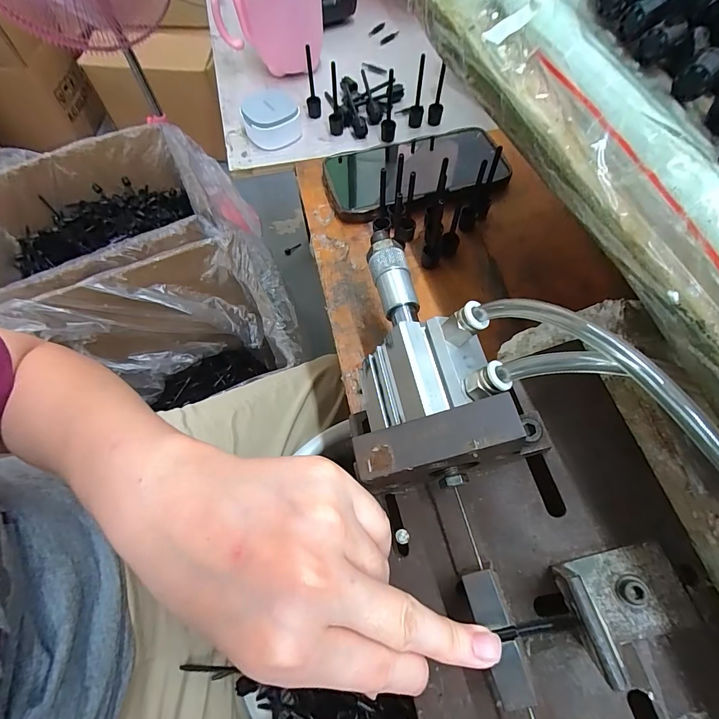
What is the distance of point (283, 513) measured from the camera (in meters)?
0.133

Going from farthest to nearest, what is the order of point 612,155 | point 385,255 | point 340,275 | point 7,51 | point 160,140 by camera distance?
1. point 7,51
2. point 160,140
3. point 340,275
4. point 385,255
5. point 612,155

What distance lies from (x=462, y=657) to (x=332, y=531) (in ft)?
0.262

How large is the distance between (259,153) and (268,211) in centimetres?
96.1

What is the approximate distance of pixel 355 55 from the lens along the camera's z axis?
483 mm

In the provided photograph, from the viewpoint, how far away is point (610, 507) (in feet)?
0.621

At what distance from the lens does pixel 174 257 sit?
681 millimetres

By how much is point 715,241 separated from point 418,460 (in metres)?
0.131

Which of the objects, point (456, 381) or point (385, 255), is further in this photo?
point (385, 255)

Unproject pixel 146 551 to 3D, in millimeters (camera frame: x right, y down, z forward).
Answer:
(-80, 72, 143)

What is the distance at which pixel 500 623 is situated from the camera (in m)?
0.160

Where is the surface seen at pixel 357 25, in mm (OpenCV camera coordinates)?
(-3, -421, 497)

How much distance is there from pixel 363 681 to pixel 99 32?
1.074m

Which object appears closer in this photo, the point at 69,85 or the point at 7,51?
the point at 7,51

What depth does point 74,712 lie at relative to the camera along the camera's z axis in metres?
0.234

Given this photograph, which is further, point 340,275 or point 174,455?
point 340,275

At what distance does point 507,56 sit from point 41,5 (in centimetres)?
92.9

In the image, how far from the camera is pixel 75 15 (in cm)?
71.6

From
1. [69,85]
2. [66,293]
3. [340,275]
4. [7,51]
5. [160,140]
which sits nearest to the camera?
[340,275]

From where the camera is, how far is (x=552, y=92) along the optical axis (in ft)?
0.614

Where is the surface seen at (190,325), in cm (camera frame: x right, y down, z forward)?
(-35.0, -6.9, 80.2)

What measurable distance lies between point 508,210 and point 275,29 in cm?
36.4

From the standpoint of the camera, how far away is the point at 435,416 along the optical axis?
16.3 cm
